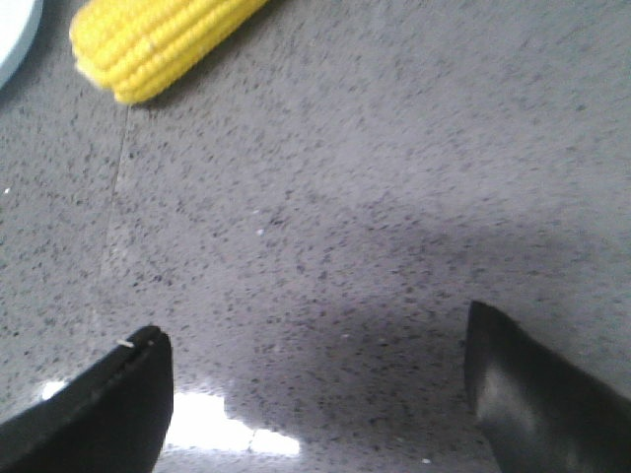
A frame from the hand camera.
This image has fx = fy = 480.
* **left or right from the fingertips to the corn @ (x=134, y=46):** Left.
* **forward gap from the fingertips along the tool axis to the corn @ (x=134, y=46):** 13.8cm.
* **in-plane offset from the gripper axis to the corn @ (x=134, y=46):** Left by 8.5cm; up by 6.9cm.
